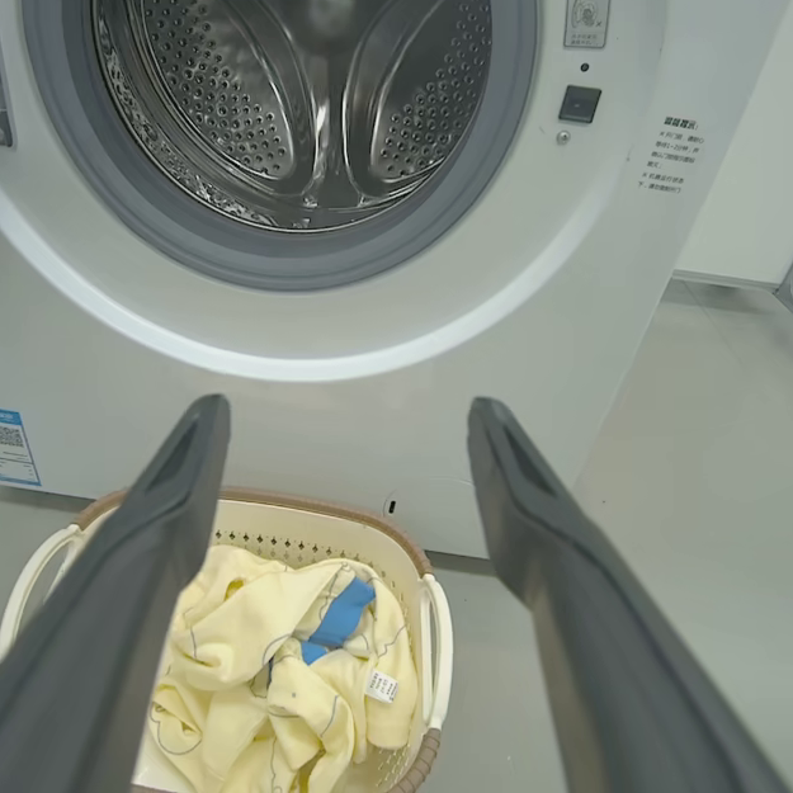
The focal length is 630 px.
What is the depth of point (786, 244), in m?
1.11
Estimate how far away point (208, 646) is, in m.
0.45
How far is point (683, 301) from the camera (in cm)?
121.7
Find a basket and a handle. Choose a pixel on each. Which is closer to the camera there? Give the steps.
Basket: pixel (300, 530), depth ≈ 52.8 cm
Handle: pixel (434, 603), depth ≈ 44.7 cm
Depths: 44.7 < 52.8
Closer to the camera: handle
